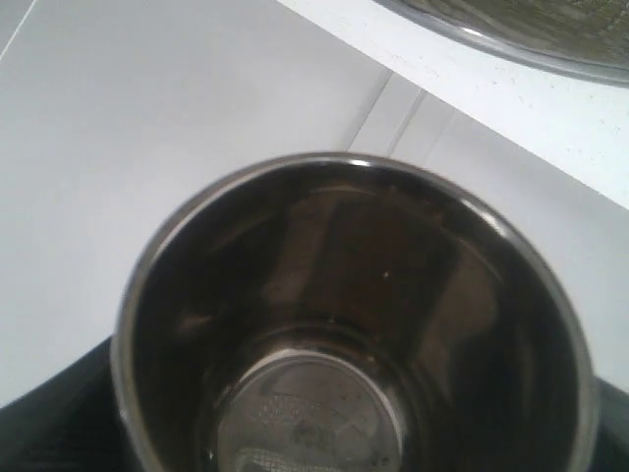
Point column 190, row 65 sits 76 cm from the camera.
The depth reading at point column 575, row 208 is 78 cm.
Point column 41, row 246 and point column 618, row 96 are 73 cm apart.
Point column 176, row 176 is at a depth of 75 cm.
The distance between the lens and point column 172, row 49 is 76 cm.
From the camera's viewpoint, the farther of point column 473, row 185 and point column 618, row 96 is point column 473, row 185.
